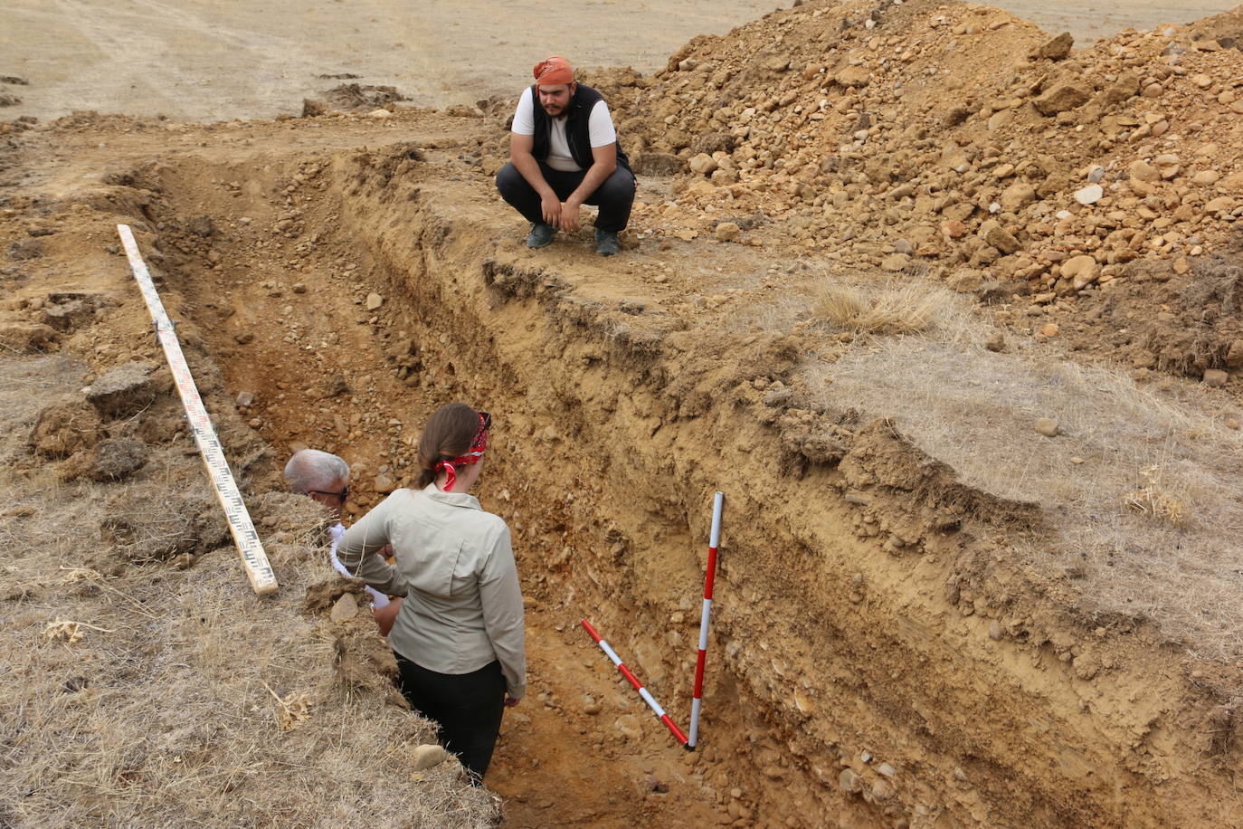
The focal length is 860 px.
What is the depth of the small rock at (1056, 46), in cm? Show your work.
Edges: (1036, 58), (1073, 37)
Physical span ≈ 31.2 cm
Span in pixels = √((1073 - 1036)² + (58 - 37)²) = 43 px
Depth = focal length × physical span / span in pixels = 860 × 31.2 / 43 = 624.0 cm
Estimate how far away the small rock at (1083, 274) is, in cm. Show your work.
Edges: (1064, 279), (1093, 258)
Physical span ≈ 21.5 cm
Span in pixels = √((1093 - 1064)² + (279 - 258)²) = 36 px
Depth = focal length × physical span / span in pixels = 860 × 21.5 / 36 = 513.6 cm
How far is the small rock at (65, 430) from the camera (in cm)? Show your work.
Edges: (30, 434), (102, 434)
Physical span ≈ 33.1 cm
Span in pixels = 102 - 30 = 72 px
Depth = focal length × physical span / span in pixels = 860 × 33.1 / 72 = 395.4 cm
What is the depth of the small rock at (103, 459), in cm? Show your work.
Edges: (57, 468), (148, 457)
Physical span ≈ 40.0 cm
Span in pixels = √((148 - 57)² + (468 - 457)²) = 92 px
Depth = focal length × physical span / span in pixels = 860 × 40.0 / 92 = 373.9 cm
